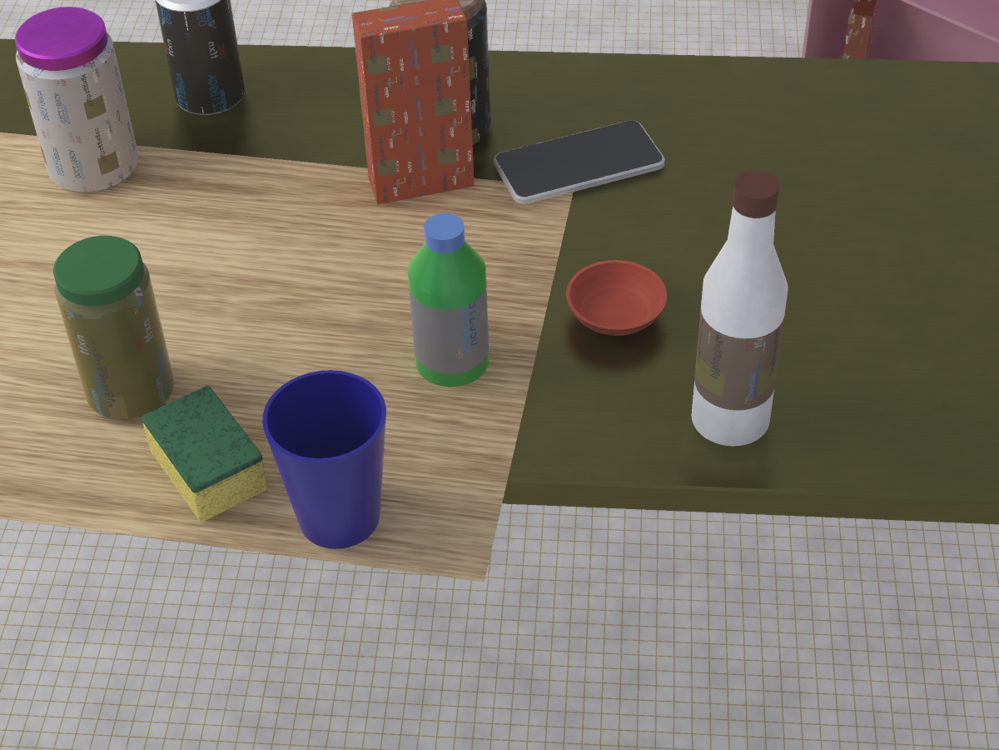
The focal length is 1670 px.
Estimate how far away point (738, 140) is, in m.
1.523
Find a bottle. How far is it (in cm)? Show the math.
Pixel: (741, 321)
Edges: (701, 303), (784, 312)
Apparent span = √((784 - 701)² + (312 - 303)²) = 83 px
Real span ≈ 5.9 cm
Distance = focal length · real span / apparent span = 1670 · 5.9 / 83 = 118.7 cm
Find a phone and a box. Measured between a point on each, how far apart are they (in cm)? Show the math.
Phone: pixel (578, 162), depth ≈ 149.3 cm
Box: pixel (415, 98), depth ≈ 140.1 cm
Difference in the image plane ≈ 14.7 cm
Depth difference = 149.3 - 140.1 = 9.2 cm
Total distance = √(difference in the image plane² + depth difference²) = √(14.7² + 9.2²) = 17.3 cm
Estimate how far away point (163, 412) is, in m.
1.251
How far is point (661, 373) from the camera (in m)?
1.322
